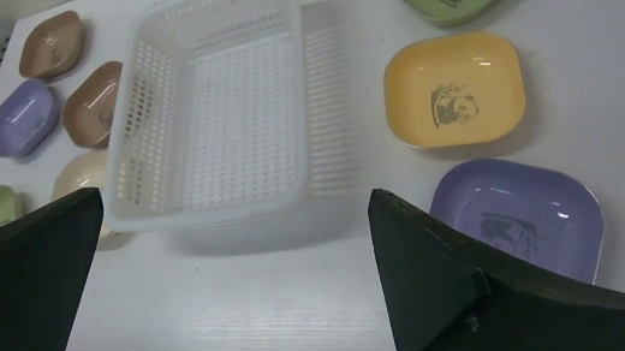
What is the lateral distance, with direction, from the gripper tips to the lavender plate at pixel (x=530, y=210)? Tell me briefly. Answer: Probably 11.1 inches to the right.
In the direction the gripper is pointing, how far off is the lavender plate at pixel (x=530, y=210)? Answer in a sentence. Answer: The lavender plate at pixel (x=530, y=210) is 6.6 inches ahead.
